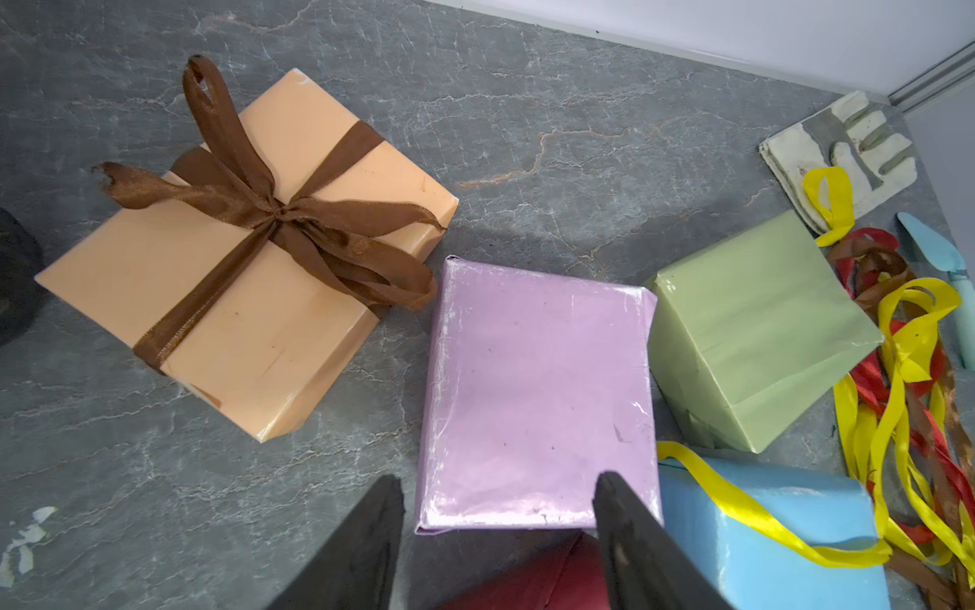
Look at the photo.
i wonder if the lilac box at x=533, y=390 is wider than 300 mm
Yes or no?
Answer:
No.
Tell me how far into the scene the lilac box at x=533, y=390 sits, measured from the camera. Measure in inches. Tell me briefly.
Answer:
The range from the camera to the lilac box at x=533, y=390 is 7.4 in.
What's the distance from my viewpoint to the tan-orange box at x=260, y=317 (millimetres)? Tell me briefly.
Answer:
From the lens, the tan-orange box at x=260, y=317 is about 180 mm away.
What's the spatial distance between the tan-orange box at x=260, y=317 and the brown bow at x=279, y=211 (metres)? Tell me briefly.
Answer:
distance from the tan-orange box at x=260, y=317 to the brown bow at x=279, y=211 is roughly 0.054 m
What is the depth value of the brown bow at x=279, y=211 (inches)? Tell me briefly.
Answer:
The camera is separated from the brown bow at x=279, y=211 by 7.3 in.
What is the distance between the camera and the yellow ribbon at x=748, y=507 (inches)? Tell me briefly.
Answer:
The yellow ribbon at x=748, y=507 sits 7.7 in from the camera.
